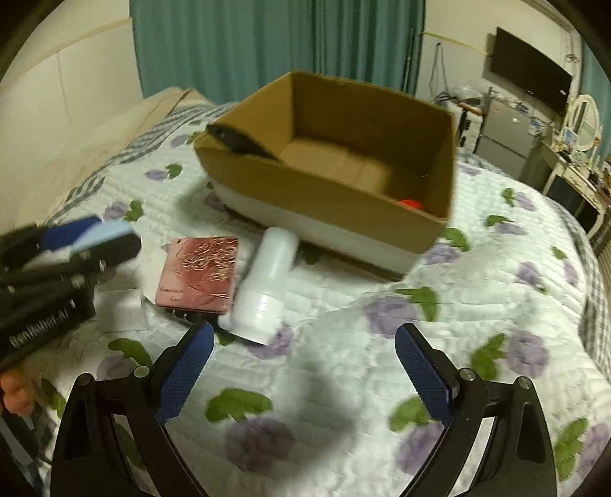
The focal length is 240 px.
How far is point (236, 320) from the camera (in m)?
0.17
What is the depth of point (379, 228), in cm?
16.2
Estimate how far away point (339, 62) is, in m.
1.53
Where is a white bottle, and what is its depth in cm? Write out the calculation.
Location: (267, 283)
Opposite edges: (241, 338), (296, 236)
Apparent size = sqrt((296 - 241)**2 + (338 - 236)**2) = 116 px
True size ~ 9.8 cm
Depth = focal length * true size / apparent size = 240 * 9.8 / 116 = 20.3 cm
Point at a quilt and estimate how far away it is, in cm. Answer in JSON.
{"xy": [496, 290], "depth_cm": 16.1}
